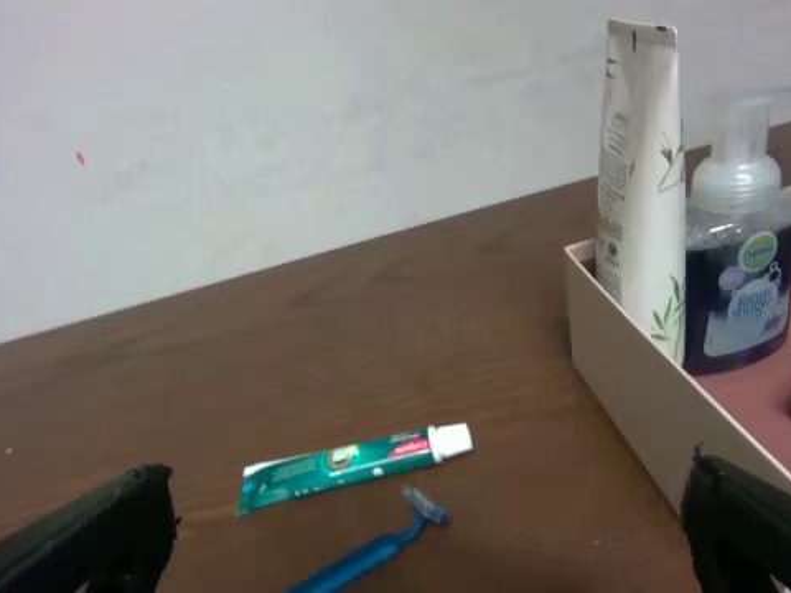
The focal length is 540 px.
### If the white tube located at (641, 149) should be pushed toward the green toothpaste tube located at (279, 480), do the fingers go on its left or right side in the camera image?
Right

### Would it be a mistake to describe the white tube located at (641, 149) as being to the right of the green toothpaste tube located at (279, 480) in this photo?
No

### Counting pixel rows from the top of the image, which of the white tube located at (641, 149) or the green toothpaste tube located at (279, 480) has the lower row index?
The white tube

